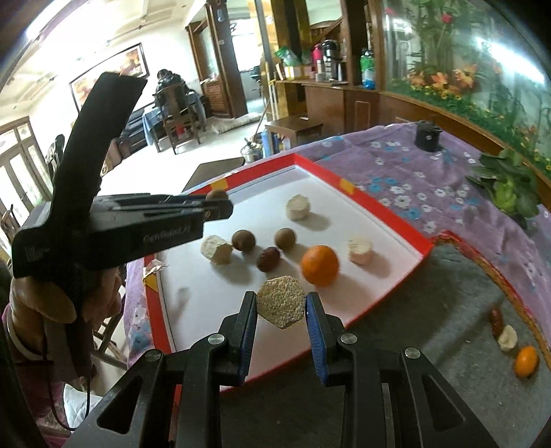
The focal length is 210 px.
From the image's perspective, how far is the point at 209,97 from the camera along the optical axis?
3422 mm

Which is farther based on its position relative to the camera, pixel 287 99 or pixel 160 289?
pixel 287 99

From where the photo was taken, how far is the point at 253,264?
219 millimetres

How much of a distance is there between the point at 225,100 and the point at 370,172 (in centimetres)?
386.5

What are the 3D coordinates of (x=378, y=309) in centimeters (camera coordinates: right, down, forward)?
(9.0, 5.8, 17.0)

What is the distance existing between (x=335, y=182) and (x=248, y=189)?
5.20 inches

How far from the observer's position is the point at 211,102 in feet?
11.427

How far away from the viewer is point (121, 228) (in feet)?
0.253

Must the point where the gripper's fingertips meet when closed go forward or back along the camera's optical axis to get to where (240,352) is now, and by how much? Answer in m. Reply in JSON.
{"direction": "back", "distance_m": 0.057}

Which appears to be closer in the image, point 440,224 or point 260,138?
point 440,224

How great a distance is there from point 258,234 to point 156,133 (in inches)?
146.07

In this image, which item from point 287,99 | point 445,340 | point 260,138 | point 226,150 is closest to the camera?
point 445,340

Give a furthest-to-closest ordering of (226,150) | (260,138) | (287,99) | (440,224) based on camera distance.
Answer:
(226,150)
(260,138)
(287,99)
(440,224)

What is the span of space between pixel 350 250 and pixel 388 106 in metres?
1.424

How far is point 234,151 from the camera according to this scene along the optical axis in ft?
7.334

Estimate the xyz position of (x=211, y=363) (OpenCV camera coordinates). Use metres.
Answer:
(-0.023, 0.042, 0.064)

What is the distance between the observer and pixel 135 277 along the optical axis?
221mm

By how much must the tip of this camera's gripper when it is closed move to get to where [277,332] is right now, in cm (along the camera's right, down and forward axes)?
(-0.1, 3.7, 3.9)

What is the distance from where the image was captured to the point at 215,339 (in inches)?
2.98

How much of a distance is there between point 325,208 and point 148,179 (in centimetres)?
264.1

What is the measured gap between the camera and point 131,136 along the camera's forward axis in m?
3.000

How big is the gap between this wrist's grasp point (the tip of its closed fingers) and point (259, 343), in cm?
5.9

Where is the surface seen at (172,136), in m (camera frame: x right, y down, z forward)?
(-1.563, -1.603, 2.568)

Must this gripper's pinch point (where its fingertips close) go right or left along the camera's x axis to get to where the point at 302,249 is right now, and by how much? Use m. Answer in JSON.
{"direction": "right", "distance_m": 0.024}

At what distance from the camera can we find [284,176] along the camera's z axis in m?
0.328

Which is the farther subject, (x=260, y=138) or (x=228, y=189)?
(x=260, y=138)

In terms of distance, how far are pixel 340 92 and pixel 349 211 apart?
1.384 metres
